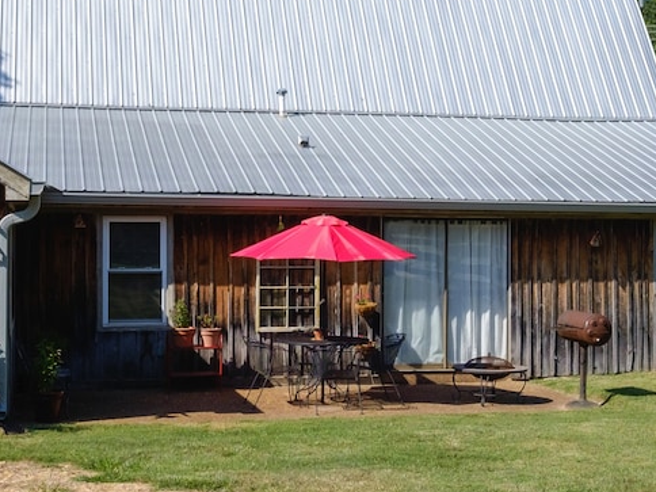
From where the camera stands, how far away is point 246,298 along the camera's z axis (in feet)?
50.4

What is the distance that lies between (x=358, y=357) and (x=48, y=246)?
13.2 ft

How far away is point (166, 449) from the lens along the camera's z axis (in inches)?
418

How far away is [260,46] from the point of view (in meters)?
19.6

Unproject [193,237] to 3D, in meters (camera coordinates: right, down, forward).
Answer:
(-1.69, -0.11, 15.21)

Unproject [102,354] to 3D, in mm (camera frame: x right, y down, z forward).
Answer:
(-2777, 1331, 14969)

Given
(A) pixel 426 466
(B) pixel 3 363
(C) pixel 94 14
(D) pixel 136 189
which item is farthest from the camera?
(C) pixel 94 14

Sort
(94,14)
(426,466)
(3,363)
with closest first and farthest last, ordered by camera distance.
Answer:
(426,466) → (3,363) → (94,14)

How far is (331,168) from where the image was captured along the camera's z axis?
1594 centimetres

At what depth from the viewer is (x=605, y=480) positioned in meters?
9.14

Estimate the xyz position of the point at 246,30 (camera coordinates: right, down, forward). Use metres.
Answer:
(-1.34, -3.53, 19.74)

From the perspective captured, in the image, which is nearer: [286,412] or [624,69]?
[286,412]

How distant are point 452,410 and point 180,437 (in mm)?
3507

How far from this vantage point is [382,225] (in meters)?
15.8

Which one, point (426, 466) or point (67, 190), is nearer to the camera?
point (426, 466)

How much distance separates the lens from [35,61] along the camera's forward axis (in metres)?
18.5

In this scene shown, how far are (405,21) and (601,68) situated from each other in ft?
11.3

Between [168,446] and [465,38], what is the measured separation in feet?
38.5

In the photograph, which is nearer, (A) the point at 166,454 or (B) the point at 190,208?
(A) the point at 166,454

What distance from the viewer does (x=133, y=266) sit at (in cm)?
1508

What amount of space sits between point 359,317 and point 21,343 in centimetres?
427

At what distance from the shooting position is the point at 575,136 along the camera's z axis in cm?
1861

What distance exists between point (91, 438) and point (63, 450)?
30.0 inches
